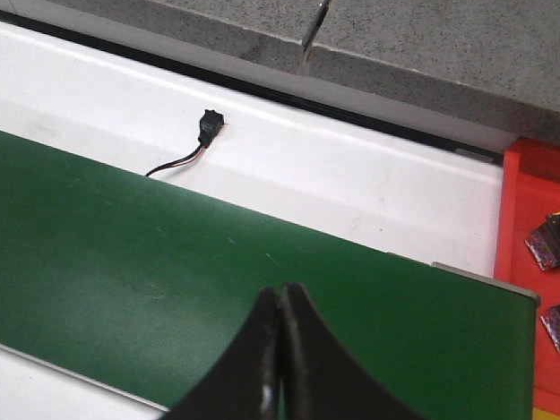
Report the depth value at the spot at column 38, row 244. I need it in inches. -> 12.5
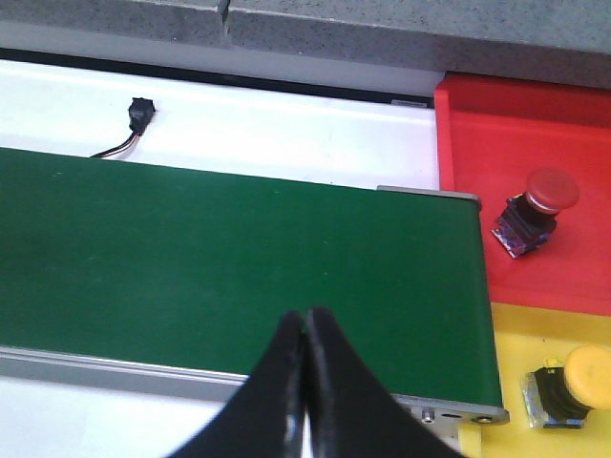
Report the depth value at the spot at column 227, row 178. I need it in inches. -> 13.6
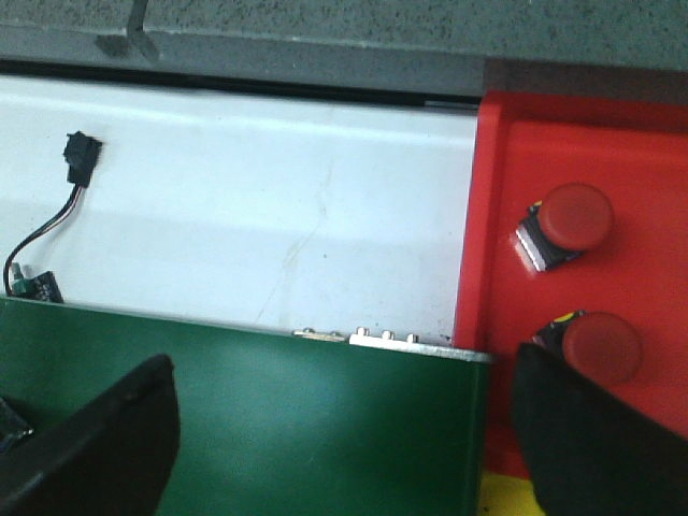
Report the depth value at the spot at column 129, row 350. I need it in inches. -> 11.9
